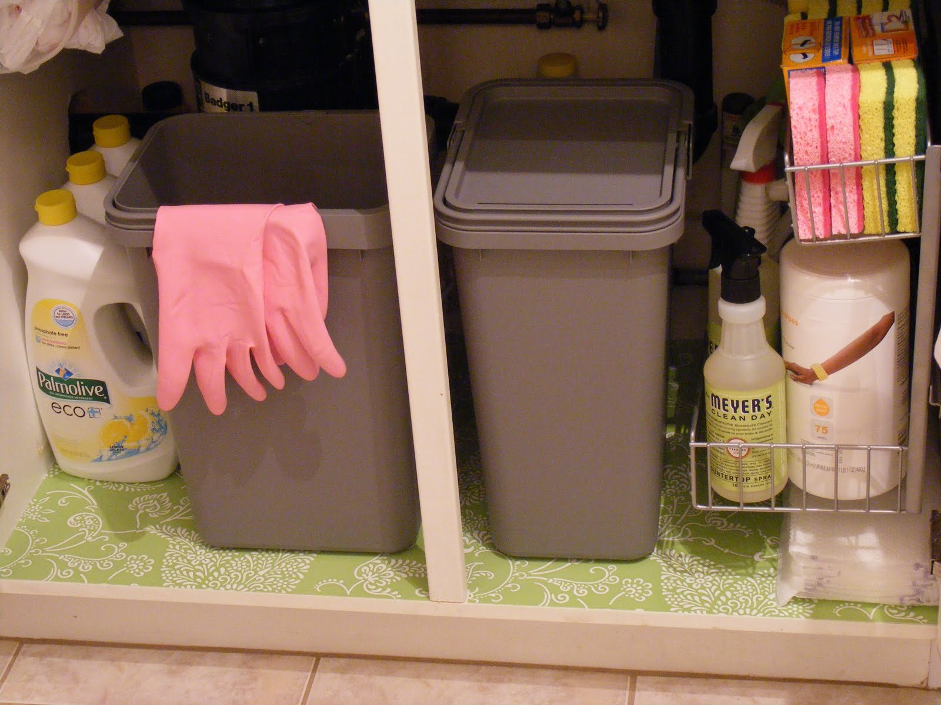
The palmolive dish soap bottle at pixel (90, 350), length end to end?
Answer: Maybe 28 cm.
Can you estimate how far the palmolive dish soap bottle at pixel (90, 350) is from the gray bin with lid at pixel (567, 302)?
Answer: I'd say 49 cm.
